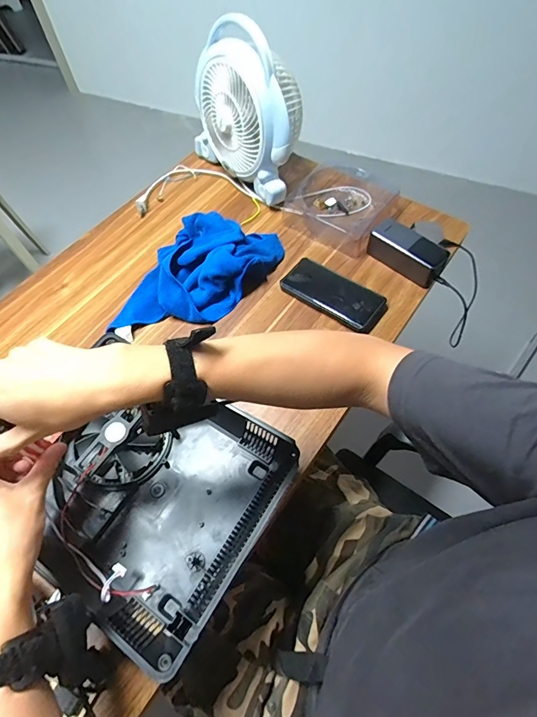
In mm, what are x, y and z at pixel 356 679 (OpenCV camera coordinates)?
(83, 302, 379)

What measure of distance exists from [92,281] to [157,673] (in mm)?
585

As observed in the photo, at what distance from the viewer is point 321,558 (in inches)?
25.29

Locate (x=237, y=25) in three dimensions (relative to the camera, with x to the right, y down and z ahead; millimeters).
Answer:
(-50, -537, 650)

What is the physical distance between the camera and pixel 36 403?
318 millimetres

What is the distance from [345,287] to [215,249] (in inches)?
8.71

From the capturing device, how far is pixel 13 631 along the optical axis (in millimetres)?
315

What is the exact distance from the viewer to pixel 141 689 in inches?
16.74

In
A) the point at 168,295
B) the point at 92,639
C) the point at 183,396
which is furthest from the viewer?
the point at 168,295

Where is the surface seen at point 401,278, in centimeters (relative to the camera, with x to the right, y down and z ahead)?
(22.8, -13.7, 68.7)

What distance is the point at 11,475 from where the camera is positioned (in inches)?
16.14

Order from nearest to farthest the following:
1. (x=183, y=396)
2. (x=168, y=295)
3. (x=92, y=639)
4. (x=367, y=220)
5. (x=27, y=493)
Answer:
(x=183, y=396) < (x=27, y=493) < (x=92, y=639) < (x=168, y=295) < (x=367, y=220)

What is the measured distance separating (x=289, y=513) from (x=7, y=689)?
0.459 metres

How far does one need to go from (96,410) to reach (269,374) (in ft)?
0.474

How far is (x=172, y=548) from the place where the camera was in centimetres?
47.7

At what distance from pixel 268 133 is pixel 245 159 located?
0.081 meters

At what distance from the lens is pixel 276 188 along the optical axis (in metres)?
0.773

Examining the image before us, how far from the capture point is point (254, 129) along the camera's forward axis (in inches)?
28.59

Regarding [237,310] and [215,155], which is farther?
[215,155]

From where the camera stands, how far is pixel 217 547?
0.474 m

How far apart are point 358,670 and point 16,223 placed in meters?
1.845

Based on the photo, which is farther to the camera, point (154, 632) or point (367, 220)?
point (367, 220)

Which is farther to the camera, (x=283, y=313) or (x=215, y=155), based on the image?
(x=215, y=155)
